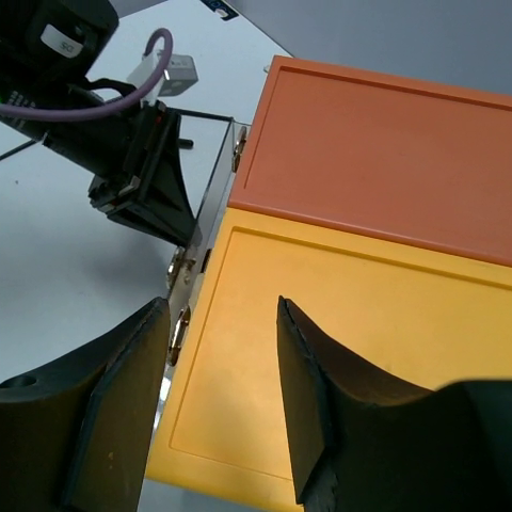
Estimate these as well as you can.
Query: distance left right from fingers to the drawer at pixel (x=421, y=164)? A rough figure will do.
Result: I'd say 0.14 metres to the right.
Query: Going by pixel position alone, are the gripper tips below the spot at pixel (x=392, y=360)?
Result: No.
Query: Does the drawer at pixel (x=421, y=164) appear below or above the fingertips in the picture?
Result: In the picture, the drawer at pixel (x=421, y=164) is above the fingertips.
